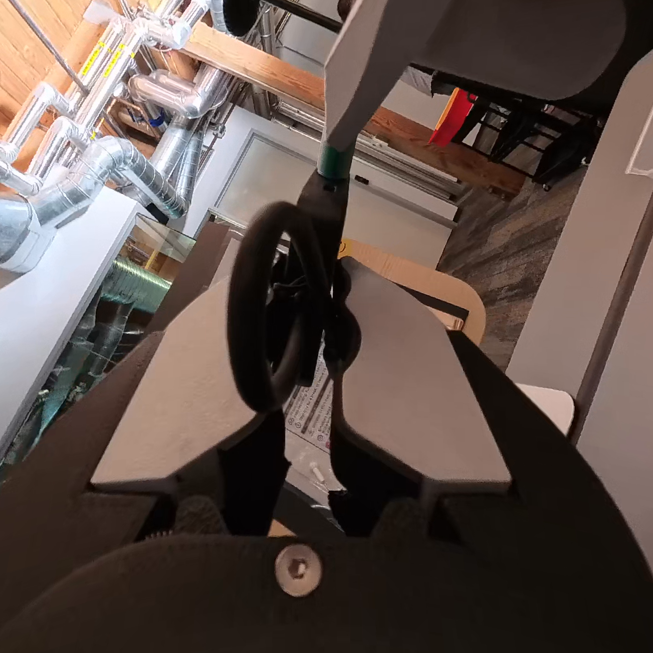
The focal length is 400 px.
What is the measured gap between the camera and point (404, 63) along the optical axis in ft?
0.289

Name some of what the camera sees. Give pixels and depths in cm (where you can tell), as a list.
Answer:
- black HDMI switch [322, 204]: 10.7 cm
- green band [333, 162]

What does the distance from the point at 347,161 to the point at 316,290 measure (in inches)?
1.65

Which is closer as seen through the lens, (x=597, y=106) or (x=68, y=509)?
(x=68, y=509)

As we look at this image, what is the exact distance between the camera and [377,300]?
10.5cm

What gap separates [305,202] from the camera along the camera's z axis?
0.108 m

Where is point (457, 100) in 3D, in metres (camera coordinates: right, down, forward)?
(0.705, -1.234, 2.098)

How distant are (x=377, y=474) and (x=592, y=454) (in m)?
0.411

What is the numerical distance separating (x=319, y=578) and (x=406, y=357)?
0.047 meters

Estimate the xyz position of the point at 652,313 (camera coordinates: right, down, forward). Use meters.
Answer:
(0.308, -0.016, 0.396)

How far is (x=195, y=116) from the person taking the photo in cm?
302.8

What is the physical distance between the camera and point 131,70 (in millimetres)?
3067

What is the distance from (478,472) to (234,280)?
0.051 meters

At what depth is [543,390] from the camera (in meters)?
0.493

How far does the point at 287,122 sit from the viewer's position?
15.372 feet

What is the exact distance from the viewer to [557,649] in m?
0.048
